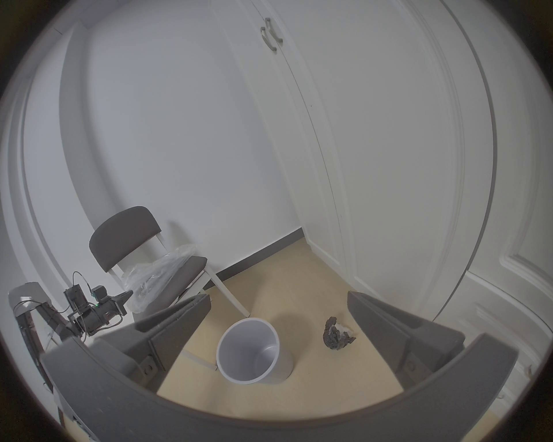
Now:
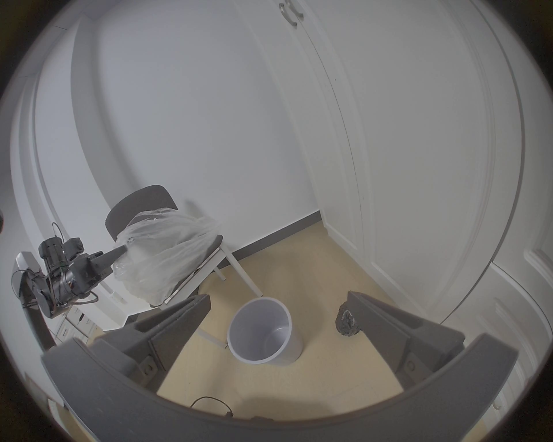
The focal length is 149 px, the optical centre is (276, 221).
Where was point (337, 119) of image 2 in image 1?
[313, 144]
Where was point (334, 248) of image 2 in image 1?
[318, 264]
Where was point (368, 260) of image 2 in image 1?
[350, 274]
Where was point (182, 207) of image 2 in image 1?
[166, 228]
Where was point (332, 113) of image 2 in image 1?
[309, 138]
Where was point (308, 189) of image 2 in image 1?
[289, 207]
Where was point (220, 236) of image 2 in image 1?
[204, 259]
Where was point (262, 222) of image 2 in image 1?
[246, 242]
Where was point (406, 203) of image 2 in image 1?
[380, 221]
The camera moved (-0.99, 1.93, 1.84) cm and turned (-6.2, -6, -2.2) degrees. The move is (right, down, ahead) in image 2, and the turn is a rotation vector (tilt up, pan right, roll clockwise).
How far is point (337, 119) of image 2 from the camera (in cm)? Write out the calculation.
Same point in image 1: (313, 144)
Lens distortion: too large to triangulate
Depth by eye ≈ 36.1 cm
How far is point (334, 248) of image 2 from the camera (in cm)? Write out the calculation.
Same point in image 1: (318, 264)
Lens distortion: small
Corrected for the turn = (318, 264) rotated by (6.2, 6, 2.2) degrees = (333, 250)
Disparity in y = 250 - 248 = 2 px, too small to triangulate
Depth by eye ≈ 88.1 cm
